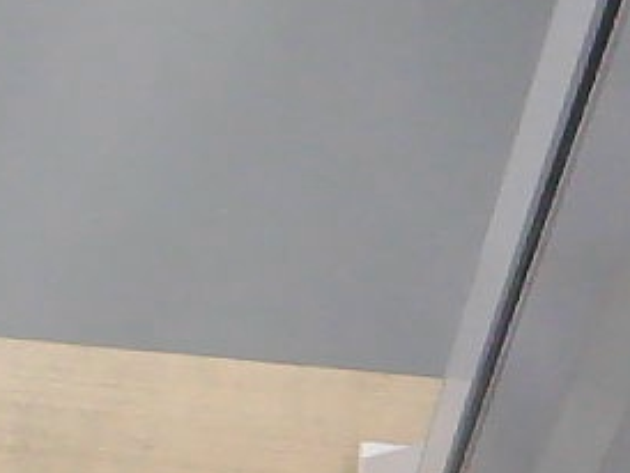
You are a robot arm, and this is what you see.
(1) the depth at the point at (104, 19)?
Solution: 1.918m
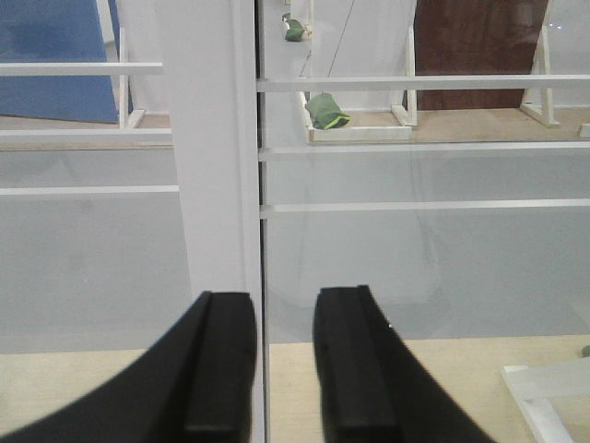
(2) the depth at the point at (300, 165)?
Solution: 0.450m
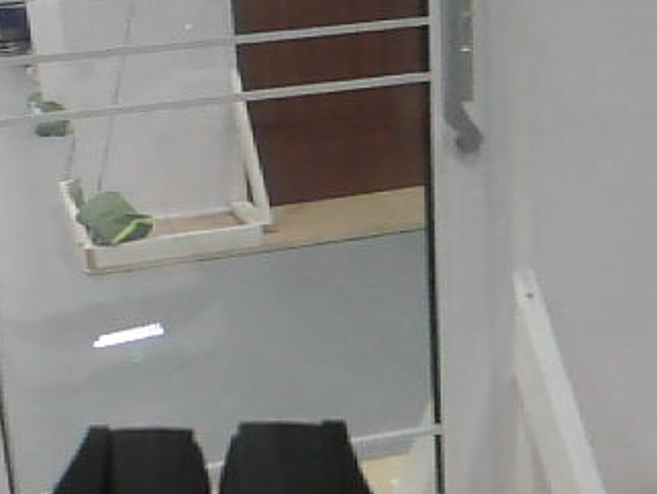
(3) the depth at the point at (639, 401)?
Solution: 1.437m
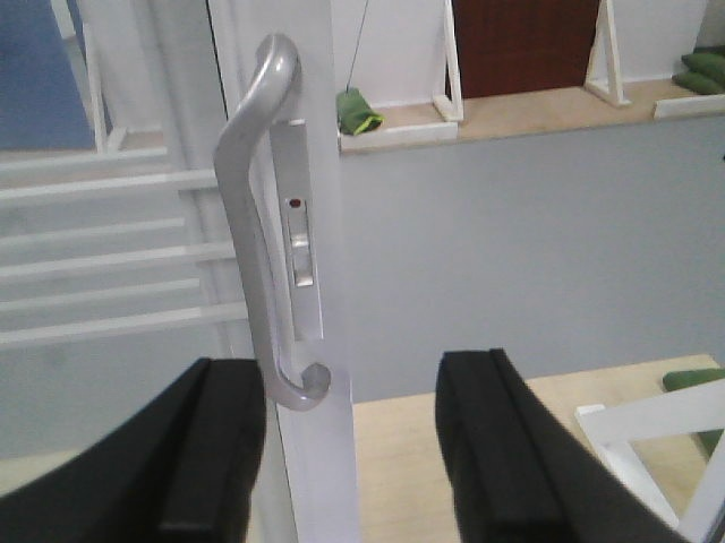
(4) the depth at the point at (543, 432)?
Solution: 0.090m
